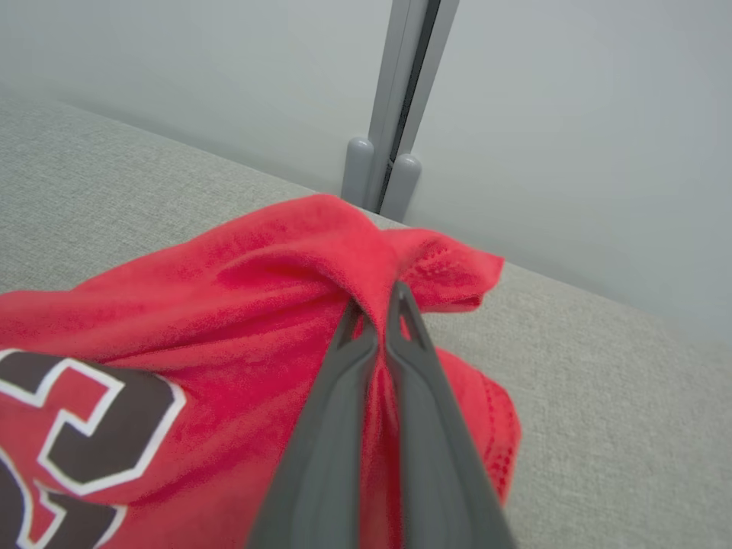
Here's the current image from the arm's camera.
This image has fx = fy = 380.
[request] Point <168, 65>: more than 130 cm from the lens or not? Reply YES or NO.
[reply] NO
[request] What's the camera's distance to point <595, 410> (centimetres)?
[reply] 20.2 cm
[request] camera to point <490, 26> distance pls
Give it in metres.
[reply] 0.368 m
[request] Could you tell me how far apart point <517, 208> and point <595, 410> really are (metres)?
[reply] 0.364 m
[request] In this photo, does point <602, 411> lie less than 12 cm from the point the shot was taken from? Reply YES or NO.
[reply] NO
